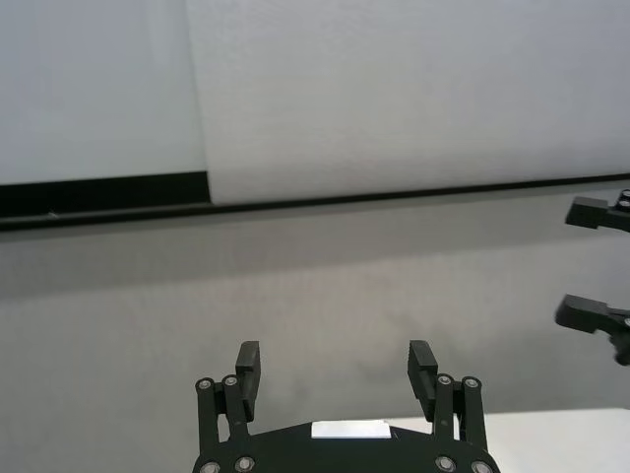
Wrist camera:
### Estimate depth: pixel (164,158). Measure in millimetres.
407 millimetres

### Estimate depth: pixel (103,354). Measure in millimetres.
473 millimetres

### Depth reading at pixel (350,154) (millimetres)?
545 millimetres

